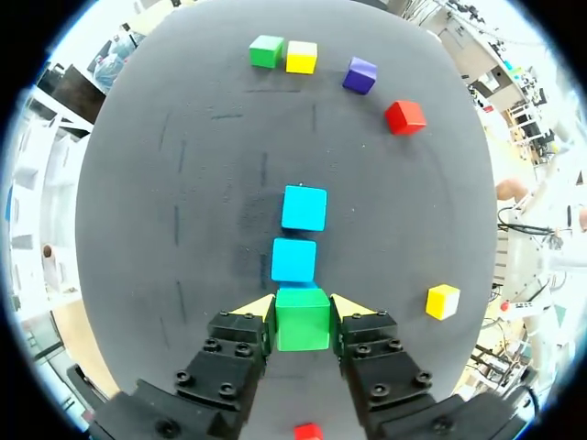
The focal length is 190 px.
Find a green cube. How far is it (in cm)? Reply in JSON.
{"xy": [303, 309], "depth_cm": 9.4}
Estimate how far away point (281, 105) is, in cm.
16.7
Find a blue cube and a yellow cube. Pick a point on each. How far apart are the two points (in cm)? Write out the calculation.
Blue cube: at (304, 203), depth ≈ 13.7 cm
Yellow cube: at (443, 297), depth ≈ 15.4 cm
Gap in the image plane ≈ 17.5 cm
Depth gap = 15.4 − 13.7 = 1.7 cm
Total distance = √(gap in the image plane² + depth gap²) = √(17.5² + 1.7²) = 17.6 cm
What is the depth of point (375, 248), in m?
0.174
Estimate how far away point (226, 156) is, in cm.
16.0
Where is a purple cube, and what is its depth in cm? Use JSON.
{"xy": [361, 75], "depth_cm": 15.0}
